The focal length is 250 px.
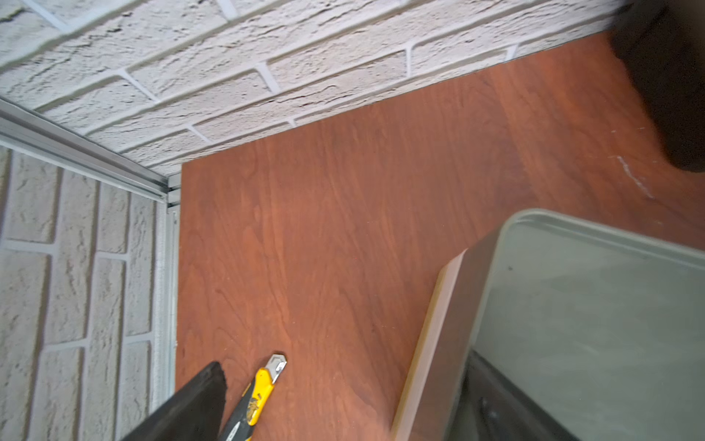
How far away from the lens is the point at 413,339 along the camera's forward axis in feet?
0.98

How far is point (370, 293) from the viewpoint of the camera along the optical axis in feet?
1.06

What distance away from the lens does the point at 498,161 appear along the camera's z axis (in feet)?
1.04

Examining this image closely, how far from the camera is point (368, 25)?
28.3 centimetres

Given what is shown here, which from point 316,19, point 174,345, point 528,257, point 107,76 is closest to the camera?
point 528,257

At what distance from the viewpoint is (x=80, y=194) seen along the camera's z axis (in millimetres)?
372

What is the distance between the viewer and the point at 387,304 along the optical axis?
314 millimetres

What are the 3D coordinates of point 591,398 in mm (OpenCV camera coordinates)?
(100, 65, 100)

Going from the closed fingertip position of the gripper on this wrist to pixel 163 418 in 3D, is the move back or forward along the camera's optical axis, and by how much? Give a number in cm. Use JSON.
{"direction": "back", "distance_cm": 2.9}

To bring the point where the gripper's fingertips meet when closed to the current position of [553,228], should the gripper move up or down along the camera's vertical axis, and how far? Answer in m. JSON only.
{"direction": "up", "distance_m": 0.050}

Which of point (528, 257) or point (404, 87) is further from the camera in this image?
point (404, 87)

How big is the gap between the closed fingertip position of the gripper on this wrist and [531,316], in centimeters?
8.2

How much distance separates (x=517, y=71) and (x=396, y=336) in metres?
0.37

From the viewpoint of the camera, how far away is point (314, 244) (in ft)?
1.17

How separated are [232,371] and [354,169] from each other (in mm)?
319

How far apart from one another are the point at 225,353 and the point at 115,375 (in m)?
0.17

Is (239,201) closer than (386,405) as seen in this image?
No

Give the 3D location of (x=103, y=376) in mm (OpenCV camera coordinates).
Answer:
(-347, 198, 351)

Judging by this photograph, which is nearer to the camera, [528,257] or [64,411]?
[528,257]

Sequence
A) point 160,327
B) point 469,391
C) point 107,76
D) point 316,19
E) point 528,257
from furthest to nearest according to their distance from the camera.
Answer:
point 160,327, point 107,76, point 316,19, point 528,257, point 469,391

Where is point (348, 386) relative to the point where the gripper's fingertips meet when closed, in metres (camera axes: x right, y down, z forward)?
(0.002, 0.132, 0.210)

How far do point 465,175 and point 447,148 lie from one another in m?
0.04

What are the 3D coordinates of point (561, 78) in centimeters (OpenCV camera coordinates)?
(27.9, -18.1, 32.0)

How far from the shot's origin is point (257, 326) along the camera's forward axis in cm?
35.2

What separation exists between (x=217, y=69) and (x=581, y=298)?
38.6cm

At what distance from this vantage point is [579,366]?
0.336 ft

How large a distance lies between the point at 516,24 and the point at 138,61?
449mm
